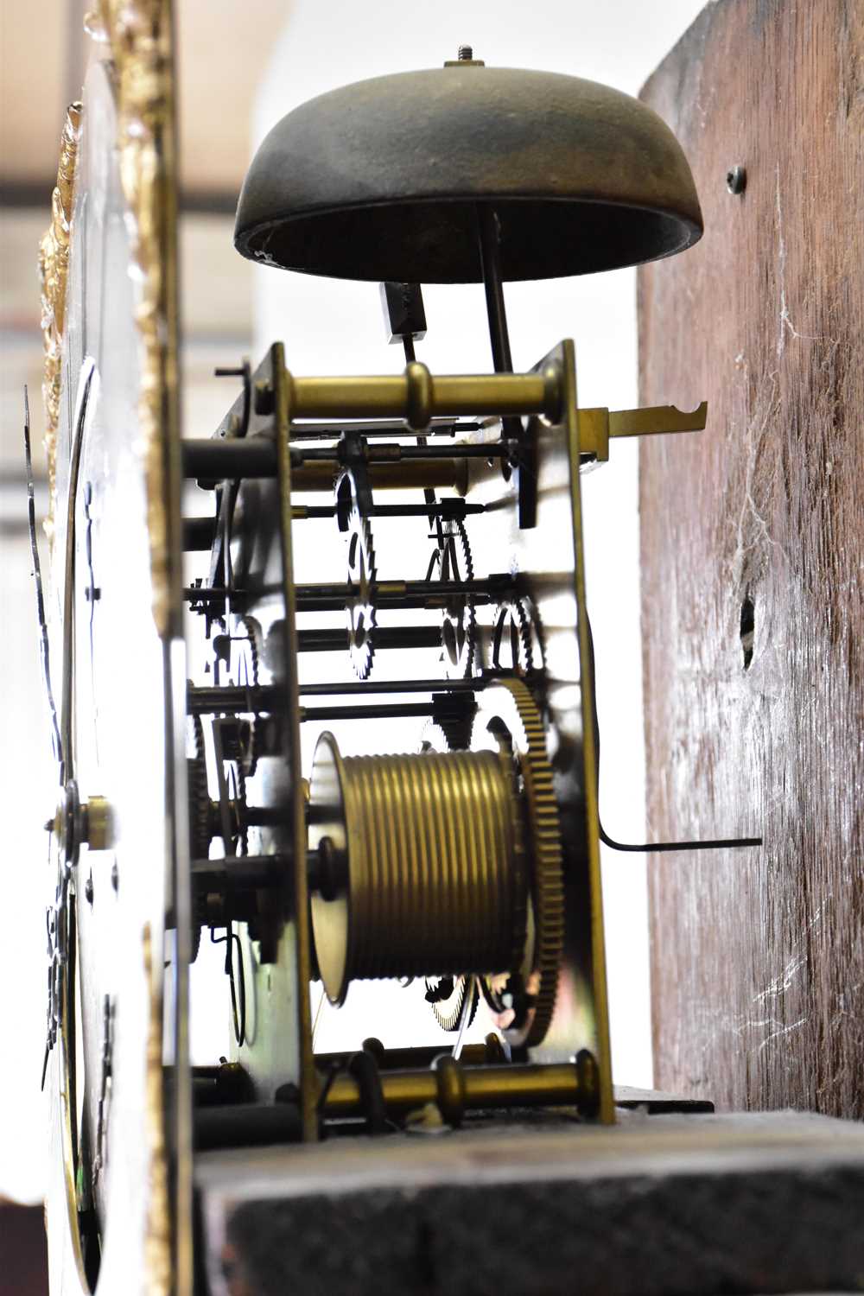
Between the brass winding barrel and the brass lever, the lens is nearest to the brass winding barrel.
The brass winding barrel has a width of 0.047 m.
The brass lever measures 0.007 m across.
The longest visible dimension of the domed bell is 0.105 m.
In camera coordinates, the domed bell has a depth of 0.580 m.
